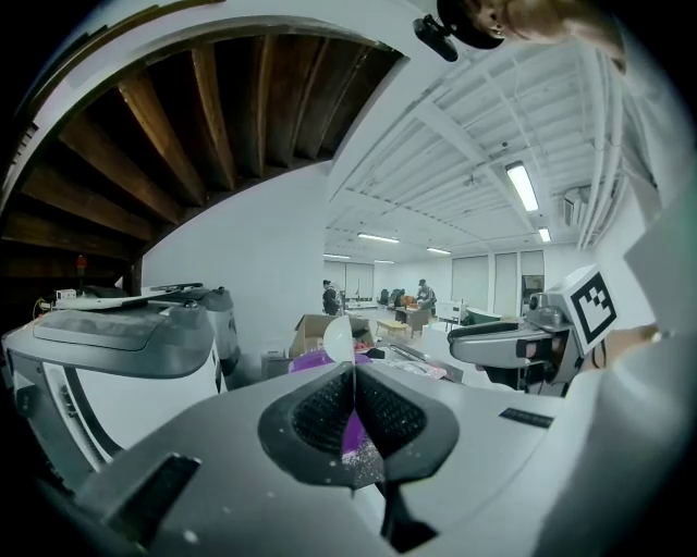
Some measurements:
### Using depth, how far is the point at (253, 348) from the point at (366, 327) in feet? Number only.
3.5

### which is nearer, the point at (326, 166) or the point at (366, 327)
point at (366, 327)

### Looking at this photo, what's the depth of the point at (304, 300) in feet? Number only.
5.2

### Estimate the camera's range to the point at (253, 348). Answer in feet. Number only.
4.4

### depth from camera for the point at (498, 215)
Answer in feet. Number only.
7.8

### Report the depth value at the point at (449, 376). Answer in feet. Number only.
1.6

